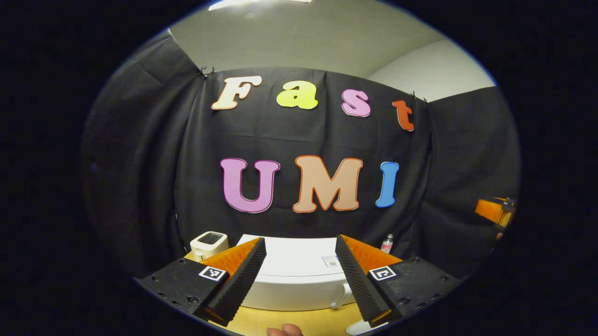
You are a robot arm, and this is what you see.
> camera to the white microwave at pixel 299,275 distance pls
259 millimeters
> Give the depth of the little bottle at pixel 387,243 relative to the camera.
582 millimeters
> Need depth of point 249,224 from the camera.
629 millimeters
